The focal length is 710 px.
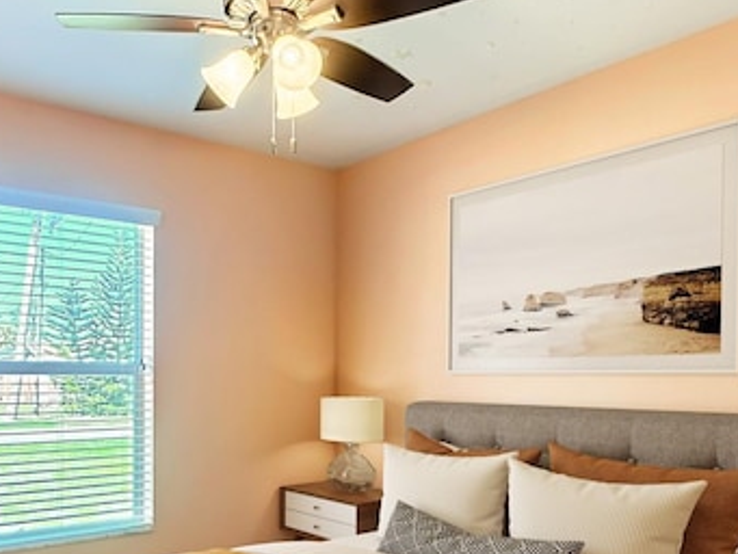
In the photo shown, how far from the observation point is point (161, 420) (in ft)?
11.1

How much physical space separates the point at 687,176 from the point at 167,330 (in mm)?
2350

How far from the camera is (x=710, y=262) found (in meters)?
2.75

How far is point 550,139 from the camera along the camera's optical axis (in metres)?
3.29

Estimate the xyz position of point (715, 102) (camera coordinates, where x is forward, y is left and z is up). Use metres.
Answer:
(2.81, -1.21, 0.60)

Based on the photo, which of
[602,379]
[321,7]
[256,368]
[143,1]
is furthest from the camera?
[256,368]

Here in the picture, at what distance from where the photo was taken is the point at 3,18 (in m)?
2.46

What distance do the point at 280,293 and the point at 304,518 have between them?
49.5 inches

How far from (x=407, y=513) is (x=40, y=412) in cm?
173

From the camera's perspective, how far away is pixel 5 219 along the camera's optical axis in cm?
302

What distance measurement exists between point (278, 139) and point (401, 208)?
2.48 ft

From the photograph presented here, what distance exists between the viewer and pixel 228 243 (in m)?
3.80

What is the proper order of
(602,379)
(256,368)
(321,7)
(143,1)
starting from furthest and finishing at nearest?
(256,368)
(602,379)
(143,1)
(321,7)

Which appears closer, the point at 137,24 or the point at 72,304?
the point at 137,24

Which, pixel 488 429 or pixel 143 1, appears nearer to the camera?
pixel 143 1

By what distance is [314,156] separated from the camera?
13.5 ft

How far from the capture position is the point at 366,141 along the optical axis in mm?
3888

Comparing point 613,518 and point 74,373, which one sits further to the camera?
point 74,373

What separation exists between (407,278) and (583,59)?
4.38ft

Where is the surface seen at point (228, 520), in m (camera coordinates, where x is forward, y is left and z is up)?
(3.58, 0.75, -1.30)

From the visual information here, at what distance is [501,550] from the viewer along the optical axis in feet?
7.16

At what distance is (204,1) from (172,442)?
205 centimetres

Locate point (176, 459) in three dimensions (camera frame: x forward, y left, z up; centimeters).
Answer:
(342, 98, -93)
